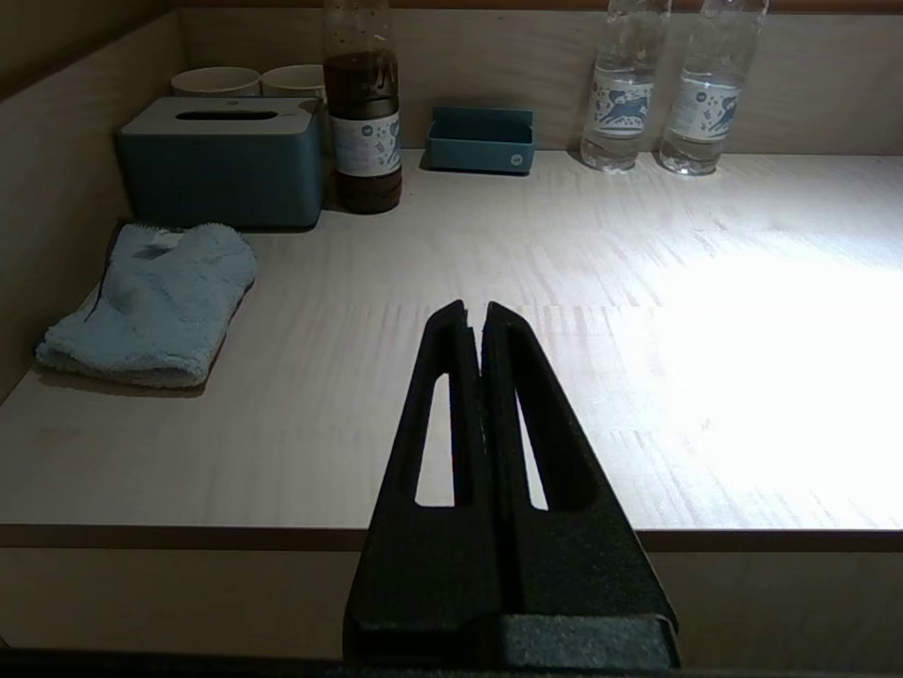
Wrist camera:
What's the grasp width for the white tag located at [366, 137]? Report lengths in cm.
5.7
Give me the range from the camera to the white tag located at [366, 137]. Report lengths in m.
0.533
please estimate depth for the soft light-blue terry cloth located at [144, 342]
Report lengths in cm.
39.1
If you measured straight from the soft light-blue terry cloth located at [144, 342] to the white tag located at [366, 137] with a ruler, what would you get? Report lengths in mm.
263
